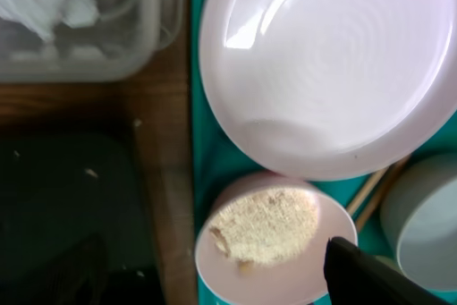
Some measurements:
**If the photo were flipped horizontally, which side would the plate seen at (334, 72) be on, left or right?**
left

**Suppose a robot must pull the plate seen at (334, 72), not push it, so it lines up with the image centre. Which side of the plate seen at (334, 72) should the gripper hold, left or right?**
left

